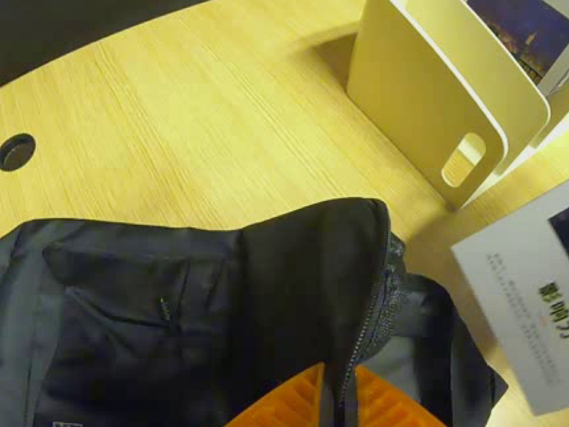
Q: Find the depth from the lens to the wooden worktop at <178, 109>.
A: 506 mm
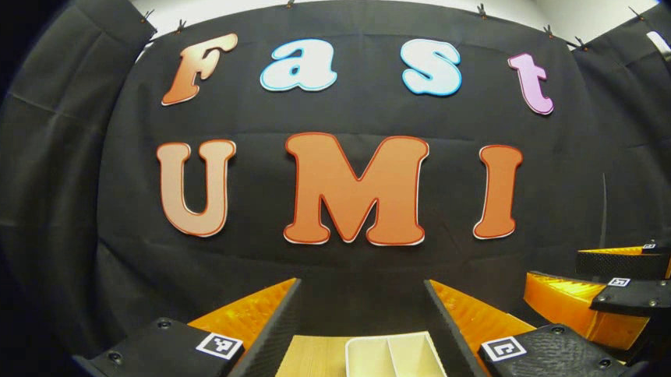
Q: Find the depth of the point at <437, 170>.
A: 635 mm
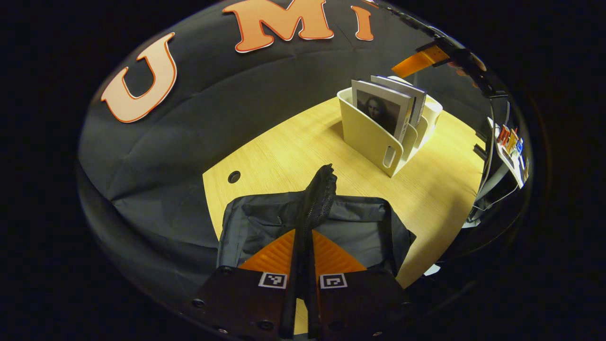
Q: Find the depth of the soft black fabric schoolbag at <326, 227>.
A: 320 mm
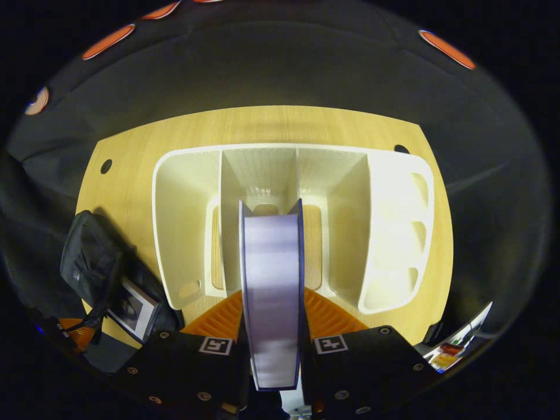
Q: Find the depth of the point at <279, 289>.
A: 107 mm
